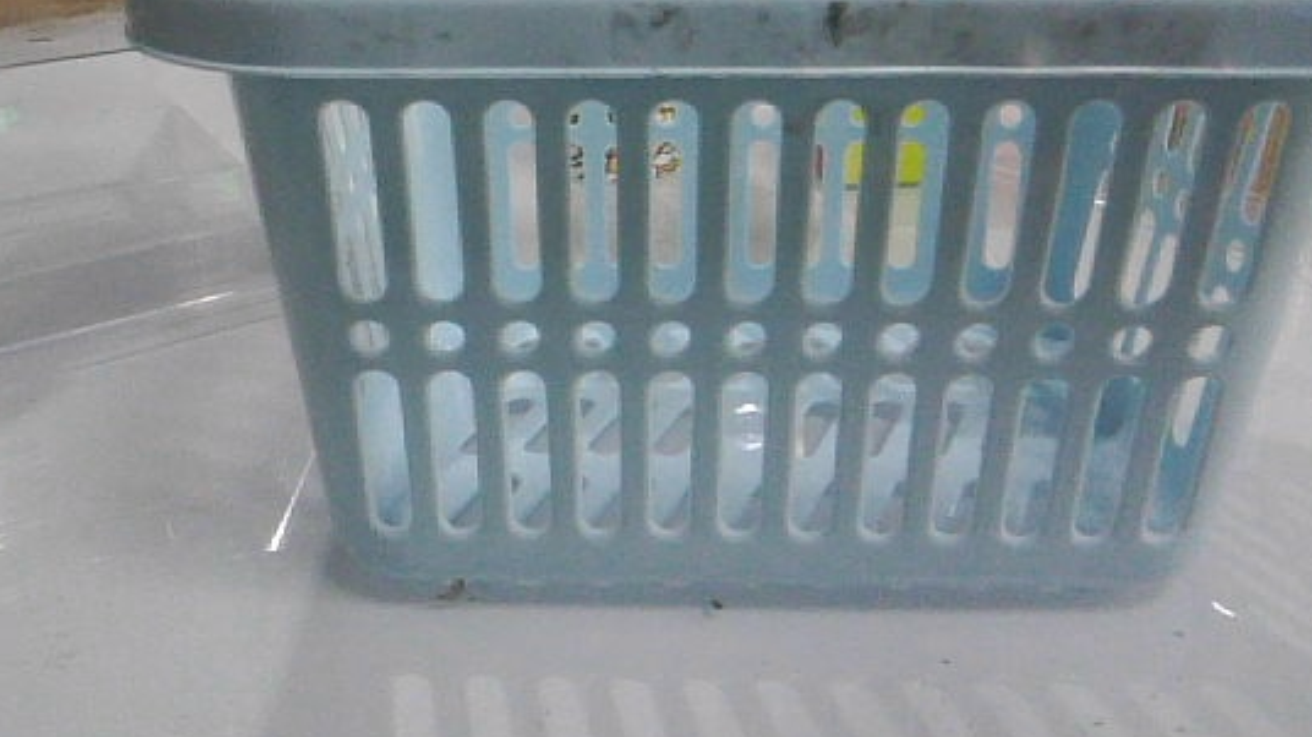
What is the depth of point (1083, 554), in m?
0.332
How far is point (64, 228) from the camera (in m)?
0.598
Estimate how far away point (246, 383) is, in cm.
46.1
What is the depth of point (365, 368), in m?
0.309
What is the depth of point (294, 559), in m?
0.366
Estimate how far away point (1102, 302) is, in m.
0.296
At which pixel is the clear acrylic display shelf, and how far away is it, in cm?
(57, 214), 61.6 cm
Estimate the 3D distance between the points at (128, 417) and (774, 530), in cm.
25.1
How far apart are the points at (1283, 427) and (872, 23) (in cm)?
27.9
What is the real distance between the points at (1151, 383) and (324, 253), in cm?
21.1
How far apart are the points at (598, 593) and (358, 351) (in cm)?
10.5
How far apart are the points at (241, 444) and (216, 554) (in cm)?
6.3
